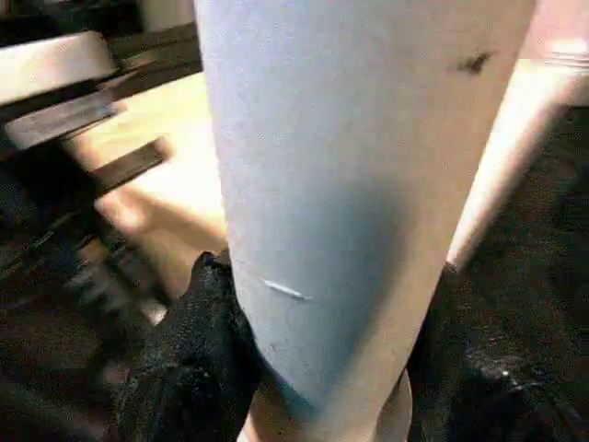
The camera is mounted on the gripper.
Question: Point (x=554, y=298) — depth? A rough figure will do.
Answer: 20 cm

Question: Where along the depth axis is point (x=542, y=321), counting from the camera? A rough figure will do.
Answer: 19 cm

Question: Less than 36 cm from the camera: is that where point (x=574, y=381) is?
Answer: yes

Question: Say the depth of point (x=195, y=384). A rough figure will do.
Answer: 6 cm

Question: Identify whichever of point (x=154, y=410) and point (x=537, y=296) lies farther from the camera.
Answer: point (x=537, y=296)

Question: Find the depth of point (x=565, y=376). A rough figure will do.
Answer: 17 cm

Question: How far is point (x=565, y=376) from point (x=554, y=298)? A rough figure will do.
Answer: 5 cm

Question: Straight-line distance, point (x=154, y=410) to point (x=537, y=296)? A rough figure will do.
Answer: 21 cm

